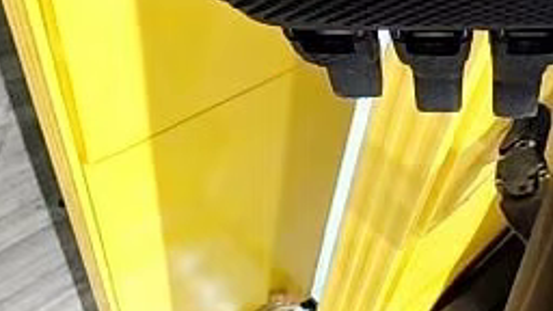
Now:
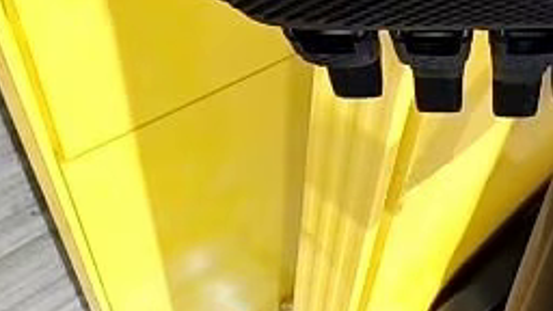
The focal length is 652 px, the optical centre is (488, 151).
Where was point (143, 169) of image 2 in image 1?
[155, 172]
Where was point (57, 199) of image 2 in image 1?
[77, 199]
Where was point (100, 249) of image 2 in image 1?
[110, 245]
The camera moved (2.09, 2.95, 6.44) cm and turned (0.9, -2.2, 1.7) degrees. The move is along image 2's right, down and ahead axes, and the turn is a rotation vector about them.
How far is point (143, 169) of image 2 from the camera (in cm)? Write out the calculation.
In image 1: (155, 172)
Lens distortion: small
With the camera's turn undone = (155, 172) rotated by (-0.9, 2.2, -1.7) degrees = (187, 191)
Shift in x = 187 - 143 = 44 px
Pixels from centre = 187 - 488 = -301 px
Depth = (focal length * move right - pixels from centre * move ahead) / shift = (652 * 2.09 - (-301) * 6.44) / 44 = (1362.68 - (-1938.44)) / 44 = 3301.12 / 44 = 75.0 cm
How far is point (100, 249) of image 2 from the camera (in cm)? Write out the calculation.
In image 1: (110, 245)
Lens distortion: small
With the camera's turn undone = (110, 245) rotated by (-0.9, 2.2, -1.7) degrees = (145, 264)
Shift in x = 145 - 100 = 45 px
Pixels from centre = 145 - 488 = -343 px
Depth = (focal length * move right - pixels from centre * move ahead) / shift = (652 * 2.09 - (-343) * 6.44) / 45 = (1362.68 - (-2208.92)) / 45 = 3571.6 / 45 = 79.4 cm
